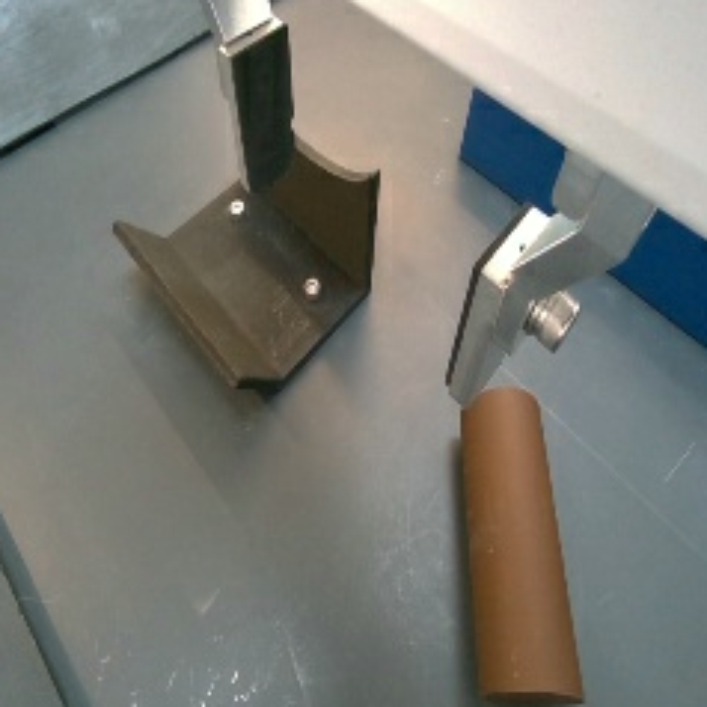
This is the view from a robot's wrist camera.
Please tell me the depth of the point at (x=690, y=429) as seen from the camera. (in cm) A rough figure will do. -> Looks like 27 cm.
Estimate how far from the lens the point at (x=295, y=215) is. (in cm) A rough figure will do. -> It's 31 cm away.
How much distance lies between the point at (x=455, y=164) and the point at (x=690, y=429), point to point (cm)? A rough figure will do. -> Close to 21 cm.
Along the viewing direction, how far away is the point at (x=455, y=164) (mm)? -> That's 365 mm.
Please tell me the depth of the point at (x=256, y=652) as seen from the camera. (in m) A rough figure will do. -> Somewhere near 0.21 m.
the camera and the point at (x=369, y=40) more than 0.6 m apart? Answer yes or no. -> No.
